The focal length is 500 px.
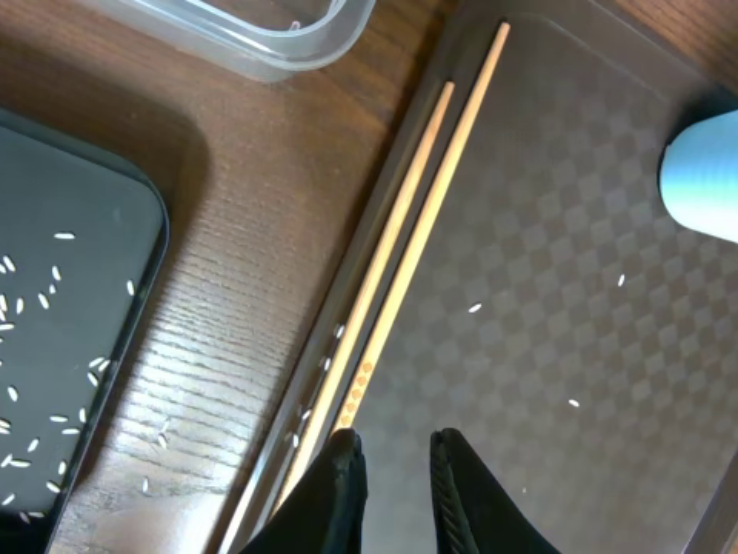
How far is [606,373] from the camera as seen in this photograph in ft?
0.896

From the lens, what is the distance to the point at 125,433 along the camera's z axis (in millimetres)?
232

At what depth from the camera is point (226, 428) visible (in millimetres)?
241

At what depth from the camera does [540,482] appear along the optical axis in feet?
0.914

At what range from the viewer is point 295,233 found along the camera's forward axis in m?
0.229

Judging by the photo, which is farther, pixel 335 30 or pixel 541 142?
pixel 541 142

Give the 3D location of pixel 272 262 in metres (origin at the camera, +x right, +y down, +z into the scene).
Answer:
(-0.043, -0.007, 0.230)

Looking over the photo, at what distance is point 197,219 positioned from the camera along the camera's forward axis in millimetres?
220

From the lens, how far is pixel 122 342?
0.221 metres

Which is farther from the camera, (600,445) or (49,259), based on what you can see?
(600,445)

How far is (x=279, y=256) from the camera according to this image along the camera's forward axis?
230mm

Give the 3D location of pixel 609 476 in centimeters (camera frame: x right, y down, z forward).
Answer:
(14.3, 11.9, 28.8)

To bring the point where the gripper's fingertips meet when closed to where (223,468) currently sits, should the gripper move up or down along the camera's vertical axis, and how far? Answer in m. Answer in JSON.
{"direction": "down", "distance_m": 0.059}

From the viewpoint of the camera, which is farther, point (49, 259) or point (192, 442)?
point (192, 442)

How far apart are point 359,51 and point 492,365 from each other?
0.543 ft

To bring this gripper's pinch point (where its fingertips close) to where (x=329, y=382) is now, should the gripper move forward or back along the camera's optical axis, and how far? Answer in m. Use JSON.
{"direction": "forward", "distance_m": 0.147}

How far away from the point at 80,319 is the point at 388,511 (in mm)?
175

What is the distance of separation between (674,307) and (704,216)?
0.063 m

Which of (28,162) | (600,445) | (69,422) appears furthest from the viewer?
(600,445)

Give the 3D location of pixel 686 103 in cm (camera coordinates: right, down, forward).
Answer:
(16.7, -9.1, 25.1)

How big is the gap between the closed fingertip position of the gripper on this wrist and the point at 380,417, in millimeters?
161

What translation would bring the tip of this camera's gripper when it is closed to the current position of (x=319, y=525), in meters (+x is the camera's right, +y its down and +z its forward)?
(-0.011, -0.002, -0.031)

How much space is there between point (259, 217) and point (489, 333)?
5.01 inches

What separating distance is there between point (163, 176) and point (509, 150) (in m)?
0.157

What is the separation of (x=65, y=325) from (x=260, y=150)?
0.361 feet

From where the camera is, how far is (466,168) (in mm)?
236

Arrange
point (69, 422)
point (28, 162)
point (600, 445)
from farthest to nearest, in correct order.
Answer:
point (600, 445), point (69, 422), point (28, 162)
